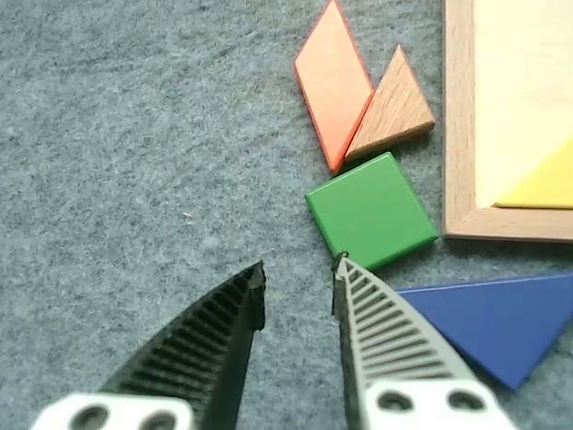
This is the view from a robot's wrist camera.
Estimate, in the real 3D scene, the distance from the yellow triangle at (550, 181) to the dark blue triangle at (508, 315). A straight line from the yellow triangle at (550, 181) to the dark blue triangle at (508, 315) would be 4.5 cm long.
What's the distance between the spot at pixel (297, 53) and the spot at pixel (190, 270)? The 3D distance between the spot at pixel (297, 53) and the spot at pixel (190, 270) comes to 10.1 cm.
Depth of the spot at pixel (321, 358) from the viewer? In camera coordinates, the spot at pixel (321, 358) has a depth of 14.8 cm.
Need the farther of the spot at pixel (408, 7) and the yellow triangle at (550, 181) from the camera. Ranking the spot at pixel (408, 7) and the yellow triangle at (550, 181) by depth, the farther comes out as the spot at pixel (408, 7).
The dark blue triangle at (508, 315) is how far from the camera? From the lens, the dark blue triangle at (508, 315) is about 13.0 cm away.
